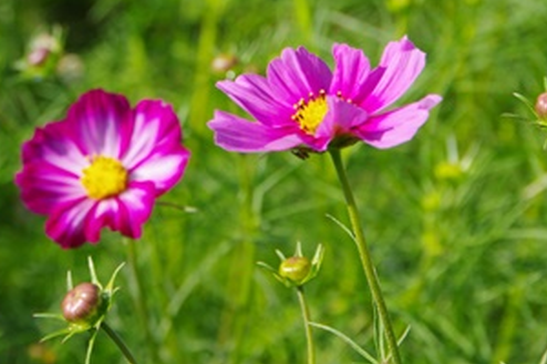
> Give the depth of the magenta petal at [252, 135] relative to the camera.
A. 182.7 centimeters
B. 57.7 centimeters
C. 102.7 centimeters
B
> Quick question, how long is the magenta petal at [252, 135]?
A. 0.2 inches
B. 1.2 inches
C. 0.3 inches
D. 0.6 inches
B
